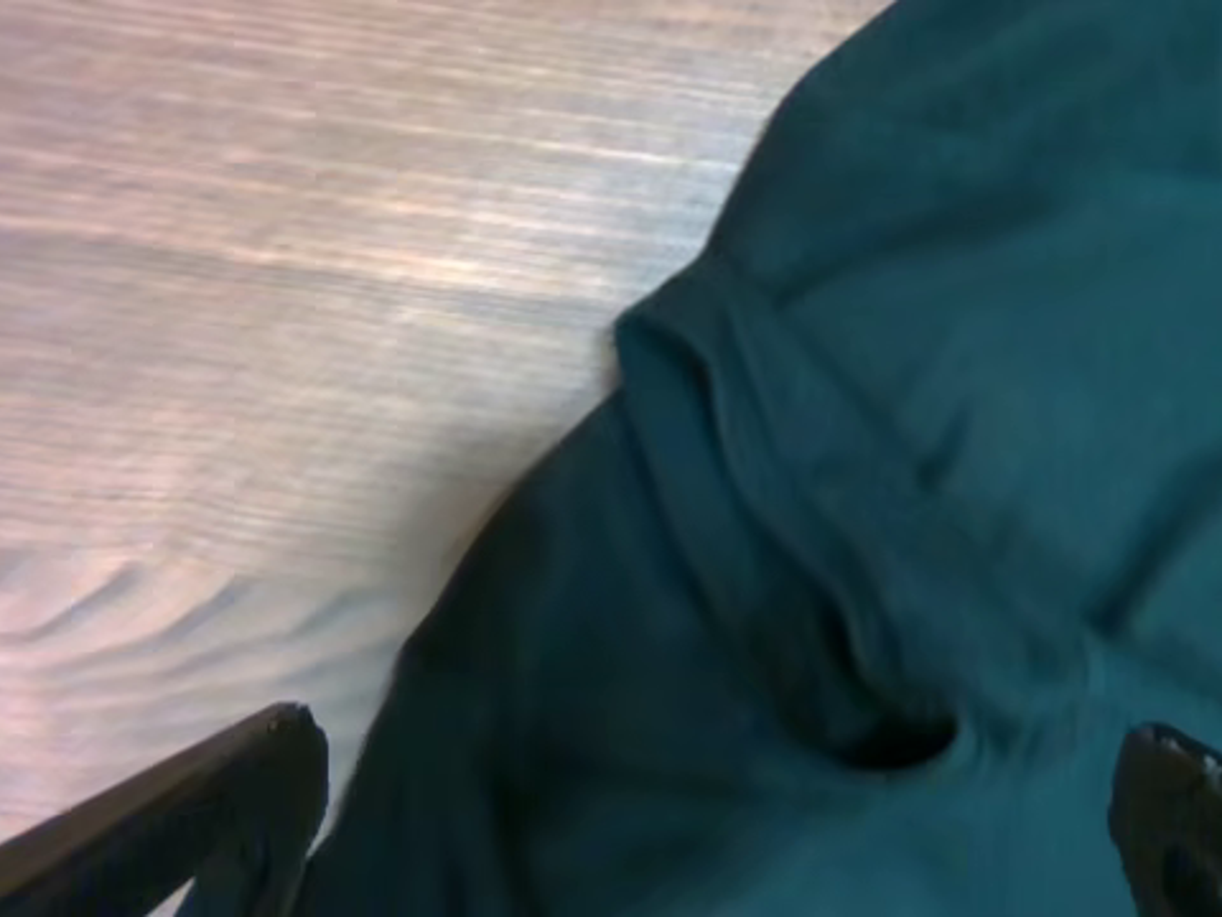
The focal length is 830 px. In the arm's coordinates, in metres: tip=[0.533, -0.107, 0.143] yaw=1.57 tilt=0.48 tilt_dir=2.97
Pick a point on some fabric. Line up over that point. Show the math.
Fabric: pixel (1047, 467)
Where the gripper would land: (677, 587)
Error right in the picture ≈ 0.111 m
Error up in the picture ≈ 0.036 m
Picture right, in the arm's axes = (cos(yaw), sin(yaw)) = (cos(1.57), sin(1.57)) = (0.001, 1.000)
Picture up, in the arm's axes = (-sin(yaw), cos(yaw)) = (-1.000, 0.001)
Move = error right * picture right + error up * picture up = 0.111 * (0.001, 1.000) + 0.036 * (-1.000, 0.001) = (-0.036, 0.111) m
Goal = tip + move = (0.533, -0.107) + (-0.036, 0.111) = (0.497, 0.004) m
Distance to move = sqrt((-0.036)^2 + 0.111^2) = 0.117 m
Lined up to begin with (within 0.02 m)? 0.117 >= 0.02, so no
